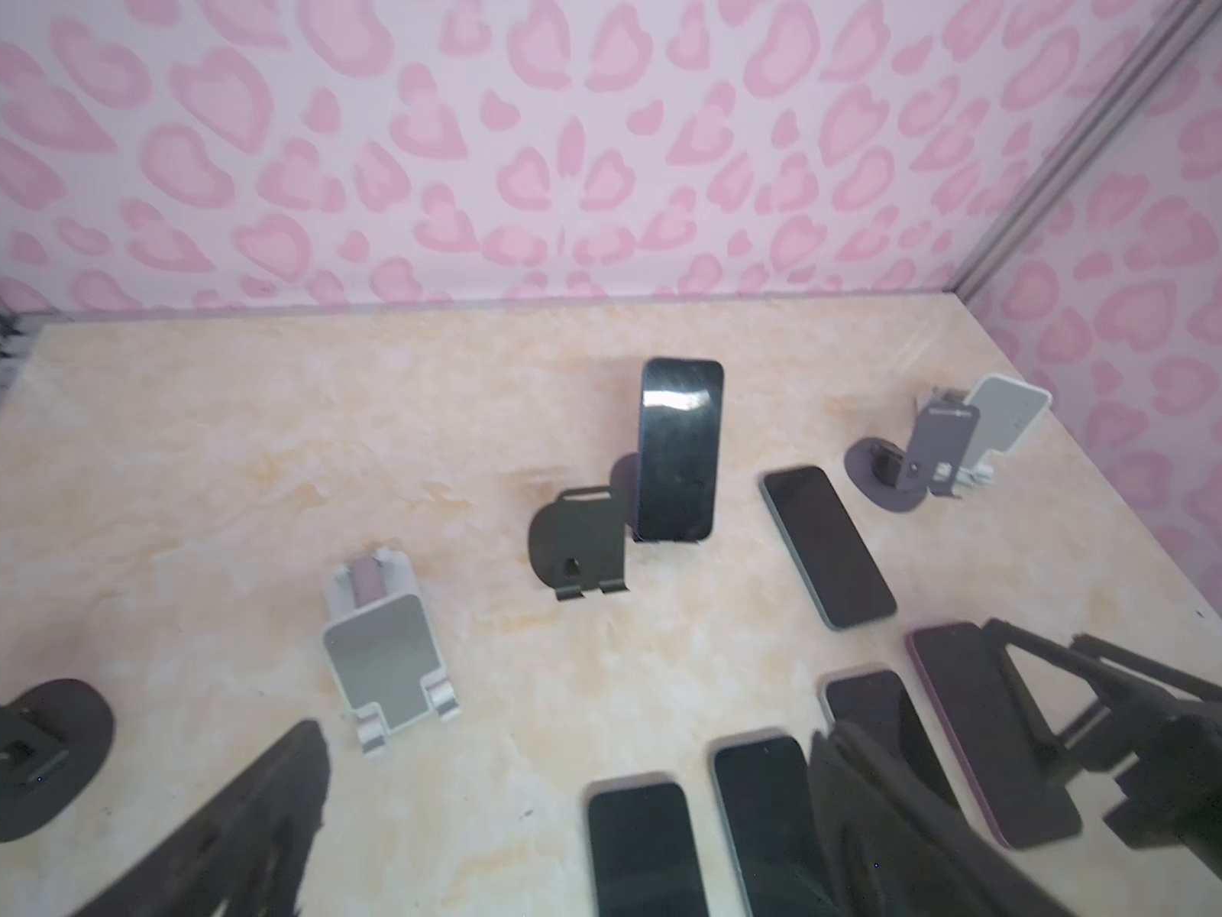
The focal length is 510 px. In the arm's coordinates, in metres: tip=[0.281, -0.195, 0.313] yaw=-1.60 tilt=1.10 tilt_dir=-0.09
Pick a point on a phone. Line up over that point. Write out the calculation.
Phone: pixel (840, 575)
Going straight down, the gripper lands at: (504, 834)
Gap right in the picture: about 0.288 m
Gap up in the picture: about 0.177 m
Picture right, in the arm's axes = (cos(yaw), sin(yaw)) = (cos(-1.60), sin(-1.60)) = (-0.029, -1.000)
Picture up, in the arm's axes = (-sin(yaw), cos(yaw)) = (1.000, -0.029)
Move = gap right * picture right + gap up * picture up = 0.288 * (-0.029, -1.000) + 0.177 * (1.000, -0.029) = (0.169, -0.293) m
Goal = tip + move = (0.281, -0.195) + (0.169, -0.293) = (0.450, -0.488) m
Length of the move = sqrt(0.169^2 + (-0.293)^2) = 0.338 m
Lined up before moving (within 0.02 m)? 0.338 >= 0.02, so no
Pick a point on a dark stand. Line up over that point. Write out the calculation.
Dark stand: pixel (10, 762)
Going straight down, the gripper lands at: (504, 834)
Gap right in the picture: about -0.282 m
Gap up in the picture: about 0.030 m
Picture right, in the arm's axes = (cos(yaw), sin(yaw)) = (cos(-1.60), sin(-1.60)) = (-0.029, -1.000)
Picture up, in the arm's axes = (-sin(yaw), cos(yaw)) = (1.000, -0.029)
Move = gap right * picture right + gap up * picture up = -0.282 * (-0.029, -1.000) + 0.030 * (1.000, -0.029) = (0.038, 0.281) m
Goal = tip + move = (0.281, -0.195) + (0.038, 0.281) = (0.319, 0.086) m
Length of the move = sqrt(0.038^2 + 0.281^2) = 0.284 m
Lined up before moving (within 0.02 m)? 0.284 >= 0.02, so no
